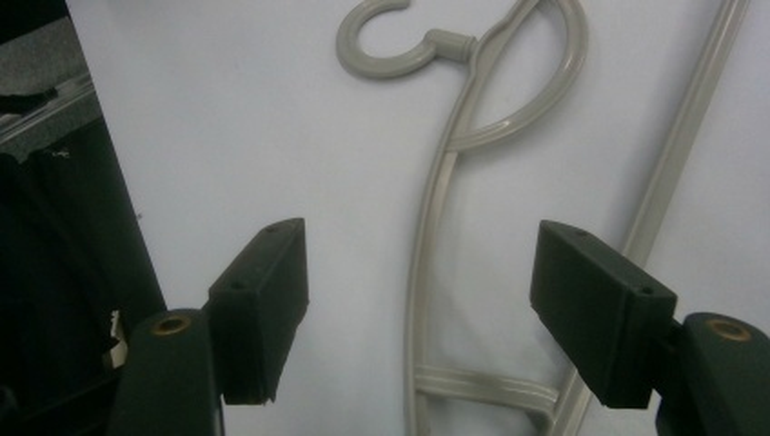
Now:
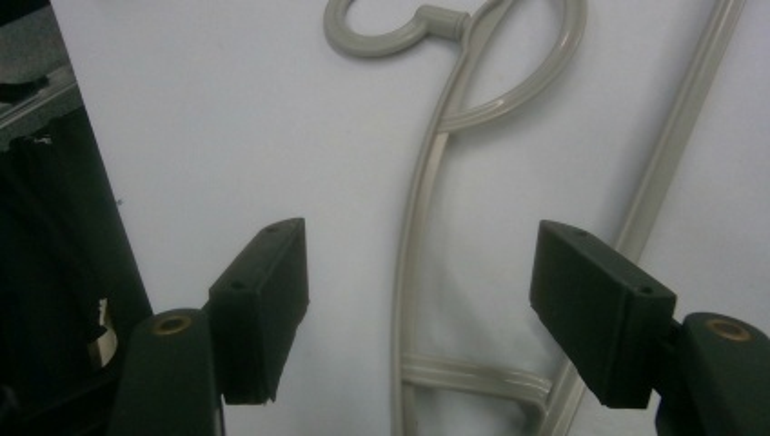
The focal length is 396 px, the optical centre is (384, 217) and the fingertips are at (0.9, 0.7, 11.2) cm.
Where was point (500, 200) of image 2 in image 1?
[507, 216]
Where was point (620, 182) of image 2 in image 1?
[622, 199]
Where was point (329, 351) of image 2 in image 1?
[341, 360]
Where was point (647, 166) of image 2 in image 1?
[648, 183]
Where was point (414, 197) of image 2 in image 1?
[425, 213]
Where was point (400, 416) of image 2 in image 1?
[414, 425]
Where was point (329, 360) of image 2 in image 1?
[341, 369]
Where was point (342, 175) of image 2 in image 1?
[353, 190]
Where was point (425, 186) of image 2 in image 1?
[435, 203]
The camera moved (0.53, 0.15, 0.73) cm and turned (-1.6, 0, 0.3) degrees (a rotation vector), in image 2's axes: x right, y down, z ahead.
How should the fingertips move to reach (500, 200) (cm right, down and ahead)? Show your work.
In image 1: (507, 216)
Lens distortion: small
Corrected for the turn = (507, 216) rotated by (1.6, 0, -0.3) degrees = (507, 204)
Parallax in x = 507 - 500 = 7 px, too small to triangulate
Depth ~ 16.9 cm
Right of the camera = (x - centre x) * depth / focal length = (500 - 384) * 16.9 / 396 = 5.0 cm
Down from the camera = (y - centre y) * depth / focal length = (200 - 217) * 16.9 / 396 = -0.7 cm
From the fingertips = (right, down, depth) - fingertips = (5.0, -0.7, 16.9) - (0.9, 0.7, 11.2) = (4.1, -1.4, 5.7) cm
Between the fingers? no
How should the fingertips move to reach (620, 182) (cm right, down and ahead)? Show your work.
In image 1: (622, 199)
Lens distortion: small
Corrected for the turn = (622, 199) rotated by (1.6, 0, -0.3) degrees = (622, 187)
Parallax in y = 187 - 182 = 5 px, too small to triangulate
Depth ~ 16.4 cm
Right of the camera = (x - centre x) * depth / focal length = (620 - 384) * 16.4 / 396 = 9.8 cm
Down from the camera = (y - centre y) * depth / focal length = (182 - 217) * 16.4 / 396 = -1.4 cm
From the fingertips = (right, down, depth) - fingertips = (9.8, -1.4, 16.4) - (0.9, 0.7, 11.2) = (8.9, -2.1, 5.2) cm
Between the fingers? no
